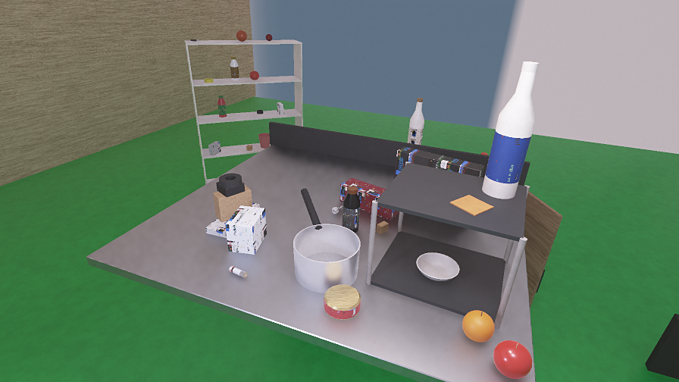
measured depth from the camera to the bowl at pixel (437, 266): 101 cm
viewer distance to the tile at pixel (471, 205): 85 cm
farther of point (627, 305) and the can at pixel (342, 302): point (627, 305)
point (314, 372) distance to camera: 166 cm
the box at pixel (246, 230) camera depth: 101 cm
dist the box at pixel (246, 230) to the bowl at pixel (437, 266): 52 cm
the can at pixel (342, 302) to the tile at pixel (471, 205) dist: 37 cm
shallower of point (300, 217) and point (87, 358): point (300, 217)
